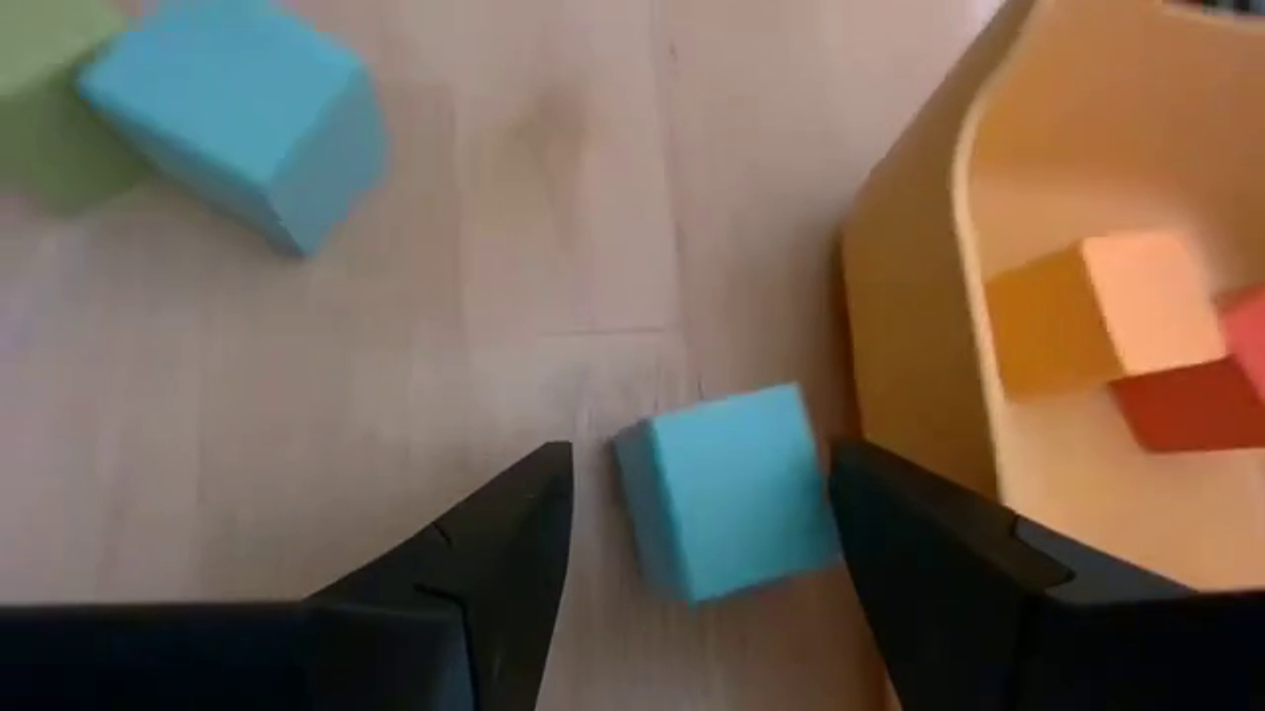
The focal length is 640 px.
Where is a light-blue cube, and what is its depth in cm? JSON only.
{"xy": [718, 461], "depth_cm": 10.4}
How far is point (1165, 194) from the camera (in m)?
0.166
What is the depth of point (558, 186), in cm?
14.1
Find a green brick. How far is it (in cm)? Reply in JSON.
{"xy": [68, 160], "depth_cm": 10.6}
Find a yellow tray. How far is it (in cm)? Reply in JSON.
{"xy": [1088, 131], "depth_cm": 14.4}
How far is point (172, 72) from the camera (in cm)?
9.7
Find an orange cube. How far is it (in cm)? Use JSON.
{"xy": [1099, 313], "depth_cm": 12.8}
